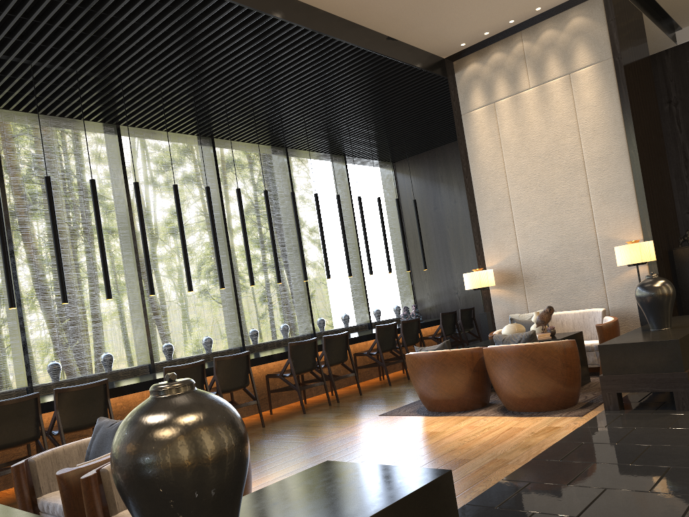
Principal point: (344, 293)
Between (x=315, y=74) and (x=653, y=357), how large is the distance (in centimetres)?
488

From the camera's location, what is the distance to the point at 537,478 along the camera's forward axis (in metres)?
3.32

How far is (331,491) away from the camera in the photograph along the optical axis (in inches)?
76.1

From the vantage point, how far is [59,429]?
191 inches

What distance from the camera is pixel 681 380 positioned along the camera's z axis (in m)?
4.29

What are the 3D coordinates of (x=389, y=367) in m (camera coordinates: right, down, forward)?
(0.70, 1.16, 9.35)

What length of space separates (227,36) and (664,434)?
5146 millimetres

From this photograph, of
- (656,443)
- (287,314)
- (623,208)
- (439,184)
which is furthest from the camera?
(439,184)

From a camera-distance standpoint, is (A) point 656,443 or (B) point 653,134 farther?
(B) point 653,134

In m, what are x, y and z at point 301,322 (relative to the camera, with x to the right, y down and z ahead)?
(-0.73, 0.48, 10.09)

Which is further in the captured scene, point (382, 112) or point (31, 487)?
point (382, 112)

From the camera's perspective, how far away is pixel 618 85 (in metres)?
6.53

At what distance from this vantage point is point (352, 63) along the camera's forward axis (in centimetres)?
698

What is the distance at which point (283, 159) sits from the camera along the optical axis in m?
10.0

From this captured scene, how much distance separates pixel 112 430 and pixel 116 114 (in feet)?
17.5

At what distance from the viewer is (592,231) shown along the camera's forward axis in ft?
22.4

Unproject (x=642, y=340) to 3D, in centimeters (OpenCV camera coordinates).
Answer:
(227, 35, 455)

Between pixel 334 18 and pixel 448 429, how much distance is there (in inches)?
171

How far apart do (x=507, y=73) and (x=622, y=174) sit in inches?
75.6

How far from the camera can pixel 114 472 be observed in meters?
1.29

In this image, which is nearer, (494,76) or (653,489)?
(653,489)

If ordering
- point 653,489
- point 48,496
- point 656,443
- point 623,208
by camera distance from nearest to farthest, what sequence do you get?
point 653,489 → point 48,496 → point 656,443 → point 623,208

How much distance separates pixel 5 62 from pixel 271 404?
177 inches
